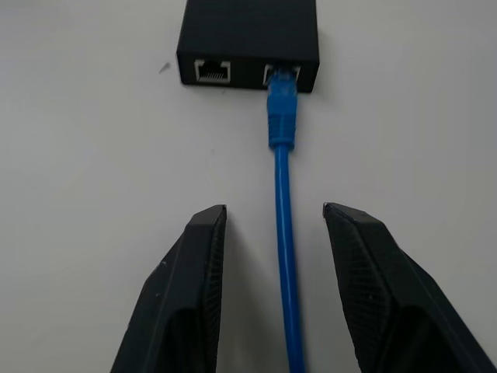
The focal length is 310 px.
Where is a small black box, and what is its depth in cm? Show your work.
Location: (234, 43)
Edge pixels: (178, 46), (318, 46)
Size in the image = 318 - 178 = 140 px
Real size ≈ 5.5 cm
Depth = focal length × real size / size in the image = 310 × 5.5 / 140 = 12.2 cm
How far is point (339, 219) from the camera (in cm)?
8.3
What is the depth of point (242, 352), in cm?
9.5
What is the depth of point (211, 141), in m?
0.124
